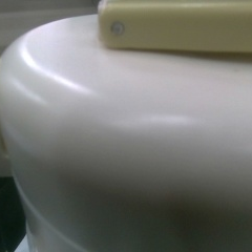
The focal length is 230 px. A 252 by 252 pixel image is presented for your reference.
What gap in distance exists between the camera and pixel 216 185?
4.8 centimetres

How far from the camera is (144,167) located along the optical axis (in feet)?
0.162

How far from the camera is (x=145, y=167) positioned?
49 mm

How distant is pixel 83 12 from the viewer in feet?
4.532

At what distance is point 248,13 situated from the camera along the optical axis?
0.056m

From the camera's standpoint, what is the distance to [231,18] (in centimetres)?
5.7
